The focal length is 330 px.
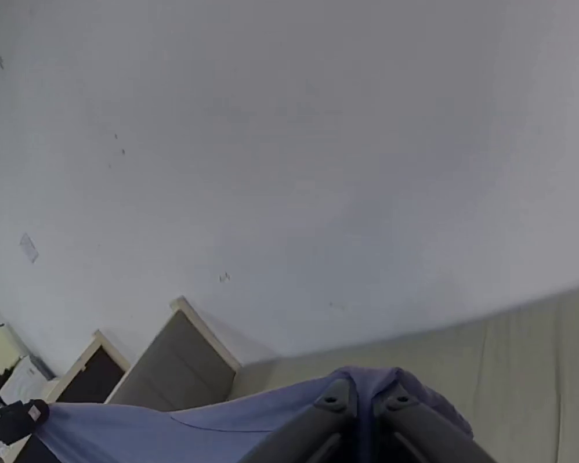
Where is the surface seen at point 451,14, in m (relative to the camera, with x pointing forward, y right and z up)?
(0.542, 0.313, 0.469)

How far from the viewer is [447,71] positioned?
607 millimetres

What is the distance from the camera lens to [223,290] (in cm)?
117.4

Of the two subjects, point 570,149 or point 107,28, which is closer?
point 570,149

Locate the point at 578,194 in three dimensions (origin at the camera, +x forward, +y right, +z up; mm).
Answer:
(598, 706, 106)

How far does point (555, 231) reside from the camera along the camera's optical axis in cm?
66.3

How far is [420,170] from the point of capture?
73.6cm

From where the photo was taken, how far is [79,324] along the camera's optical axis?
1.834 meters

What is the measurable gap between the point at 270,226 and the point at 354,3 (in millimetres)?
630

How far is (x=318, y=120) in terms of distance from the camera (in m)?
0.770

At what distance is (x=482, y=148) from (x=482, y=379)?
57.6 centimetres

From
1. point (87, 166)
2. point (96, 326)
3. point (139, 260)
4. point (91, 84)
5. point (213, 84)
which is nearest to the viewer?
point (213, 84)

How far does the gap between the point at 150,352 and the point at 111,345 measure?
3.098ft

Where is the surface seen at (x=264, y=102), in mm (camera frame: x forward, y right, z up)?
(794, -71, 319)

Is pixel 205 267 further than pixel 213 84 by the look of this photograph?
Yes

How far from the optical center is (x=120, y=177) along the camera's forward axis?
1095mm

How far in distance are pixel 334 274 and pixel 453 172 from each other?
458mm

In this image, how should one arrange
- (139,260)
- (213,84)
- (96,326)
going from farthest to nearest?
1. (96,326)
2. (139,260)
3. (213,84)

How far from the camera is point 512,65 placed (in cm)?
54.1

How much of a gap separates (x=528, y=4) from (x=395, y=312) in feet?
3.003

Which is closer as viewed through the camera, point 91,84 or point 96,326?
point 91,84

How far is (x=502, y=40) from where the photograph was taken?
525 millimetres

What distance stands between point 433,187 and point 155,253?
39.25 inches
